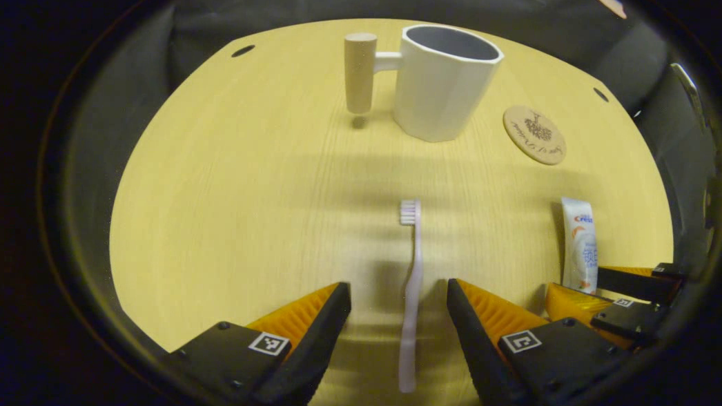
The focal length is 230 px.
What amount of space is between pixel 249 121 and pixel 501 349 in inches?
12.33

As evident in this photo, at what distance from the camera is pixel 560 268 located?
140 millimetres

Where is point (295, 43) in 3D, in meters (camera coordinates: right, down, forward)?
(-0.142, -0.343, 0.305)

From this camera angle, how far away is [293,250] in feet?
0.56

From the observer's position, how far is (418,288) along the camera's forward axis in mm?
149

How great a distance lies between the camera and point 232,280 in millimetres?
163

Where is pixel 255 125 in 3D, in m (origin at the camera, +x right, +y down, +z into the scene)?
(-0.128, -0.101, 0.225)

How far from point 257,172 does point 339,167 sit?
8.4 centimetres

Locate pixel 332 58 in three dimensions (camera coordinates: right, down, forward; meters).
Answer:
(-0.053, -0.247, 0.267)

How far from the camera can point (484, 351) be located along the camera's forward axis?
0.200ft

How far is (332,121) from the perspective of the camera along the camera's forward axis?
0.711ft

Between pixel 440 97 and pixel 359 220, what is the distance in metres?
0.13

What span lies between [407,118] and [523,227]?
6.28 inches

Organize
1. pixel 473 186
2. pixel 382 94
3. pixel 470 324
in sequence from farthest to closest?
pixel 382 94, pixel 473 186, pixel 470 324

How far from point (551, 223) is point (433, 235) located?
0.13 meters

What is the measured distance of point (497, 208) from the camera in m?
0.17

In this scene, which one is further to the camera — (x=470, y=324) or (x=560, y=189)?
(x=560, y=189)

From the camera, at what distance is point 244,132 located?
222mm

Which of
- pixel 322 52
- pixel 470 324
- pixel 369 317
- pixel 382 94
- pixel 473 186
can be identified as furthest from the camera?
pixel 322 52

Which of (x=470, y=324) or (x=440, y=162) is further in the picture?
(x=440, y=162)

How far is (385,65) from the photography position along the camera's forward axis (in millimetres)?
139

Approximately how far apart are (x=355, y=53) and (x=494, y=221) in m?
0.19

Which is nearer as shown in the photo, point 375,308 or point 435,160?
point 375,308
